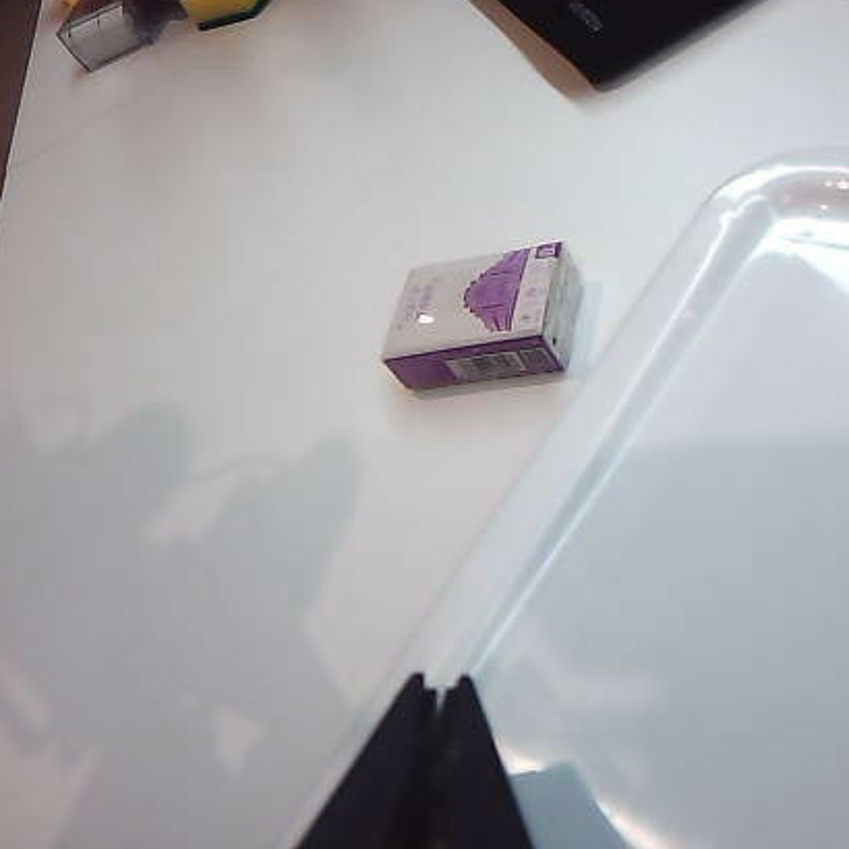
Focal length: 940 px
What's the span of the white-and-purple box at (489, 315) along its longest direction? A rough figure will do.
8 centimetres.
